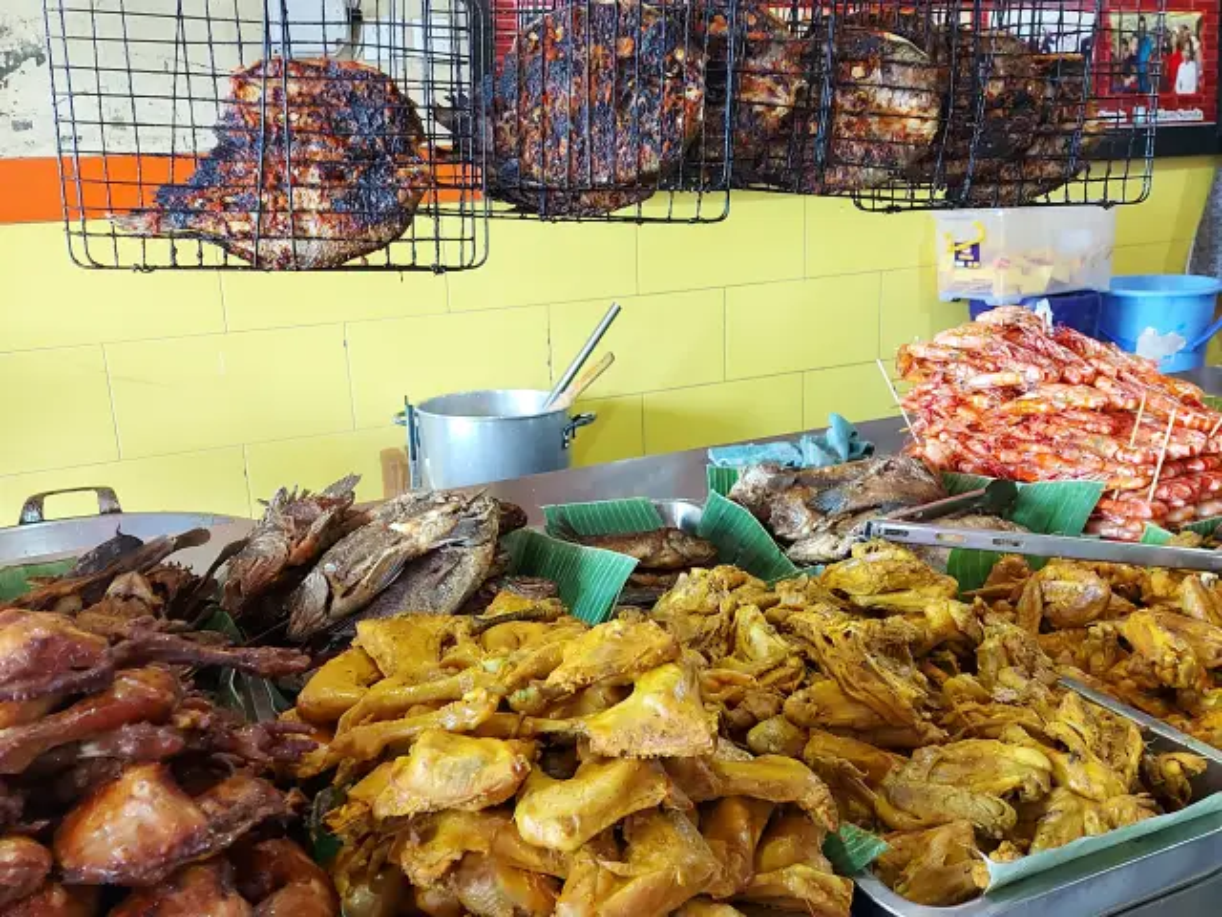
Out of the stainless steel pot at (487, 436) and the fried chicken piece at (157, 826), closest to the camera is the fried chicken piece.
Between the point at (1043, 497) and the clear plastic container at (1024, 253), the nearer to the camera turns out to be the point at (1043, 497).
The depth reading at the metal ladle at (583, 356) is 7.1 ft.
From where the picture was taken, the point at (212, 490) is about 7.8 ft away.
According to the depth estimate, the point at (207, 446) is 7.8 ft from the camera.
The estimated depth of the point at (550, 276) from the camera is 8.3 ft.
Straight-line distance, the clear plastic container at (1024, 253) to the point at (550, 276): 2.6 ft.
